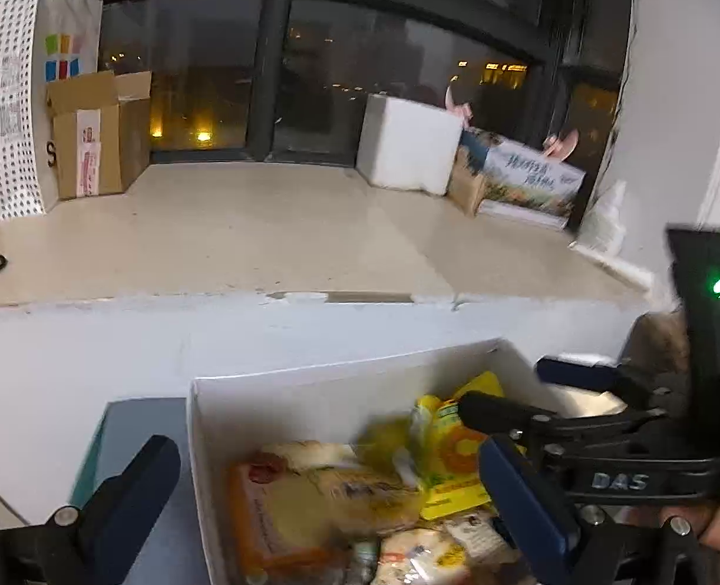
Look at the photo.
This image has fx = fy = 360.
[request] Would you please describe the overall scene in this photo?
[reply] A pale ledge holding several boxes and a white bottle runs beneath dark-framed windows, with city lights visible in the night outside. Below it, an open white box contains an assortment of colourful packets. Black and dark blue gripper parts reach in from the lower corners and the right side.
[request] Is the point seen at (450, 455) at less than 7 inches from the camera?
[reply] No
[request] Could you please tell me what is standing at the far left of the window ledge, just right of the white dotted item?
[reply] An open brown cardboard box.
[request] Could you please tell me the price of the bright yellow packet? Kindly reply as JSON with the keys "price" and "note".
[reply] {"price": null, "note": "The price can't be determined from the photo."}
